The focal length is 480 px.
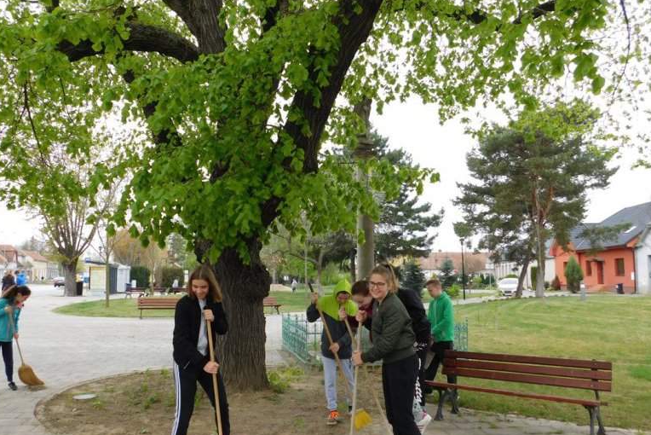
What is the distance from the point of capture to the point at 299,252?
27614mm

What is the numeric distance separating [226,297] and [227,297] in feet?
0.06

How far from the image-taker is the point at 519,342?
1235 cm

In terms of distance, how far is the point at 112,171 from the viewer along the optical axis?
478cm

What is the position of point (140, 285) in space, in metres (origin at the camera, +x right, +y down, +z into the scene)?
(-16.58, 6.06, 42.19)

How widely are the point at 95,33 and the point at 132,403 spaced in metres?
4.44

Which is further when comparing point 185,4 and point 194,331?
point 185,4

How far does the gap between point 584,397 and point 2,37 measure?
26.7ft

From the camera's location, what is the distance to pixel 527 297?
3080cm

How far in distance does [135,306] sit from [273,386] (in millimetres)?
19059

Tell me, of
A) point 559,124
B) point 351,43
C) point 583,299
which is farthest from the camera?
point 583,299

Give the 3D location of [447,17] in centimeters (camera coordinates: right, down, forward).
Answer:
(188, -309, 765)

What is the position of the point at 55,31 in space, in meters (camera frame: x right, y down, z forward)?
(-2.41, -1.66, 4.21)

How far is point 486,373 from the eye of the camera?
18.3 ft

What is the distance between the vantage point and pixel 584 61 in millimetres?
3943

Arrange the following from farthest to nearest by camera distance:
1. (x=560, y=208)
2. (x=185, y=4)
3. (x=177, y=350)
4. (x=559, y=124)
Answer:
(x=560, y=208) > (x=559, y=124) > (x=185, y=4) > (x=177, y=350)

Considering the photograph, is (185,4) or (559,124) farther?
(559,124)

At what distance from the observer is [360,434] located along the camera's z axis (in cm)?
497

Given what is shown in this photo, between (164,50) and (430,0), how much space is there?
12.6ft

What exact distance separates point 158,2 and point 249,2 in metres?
3.80

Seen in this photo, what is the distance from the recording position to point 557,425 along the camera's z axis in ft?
17.8

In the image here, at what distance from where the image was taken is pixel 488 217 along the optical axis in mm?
31759

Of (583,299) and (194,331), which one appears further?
(583,299)
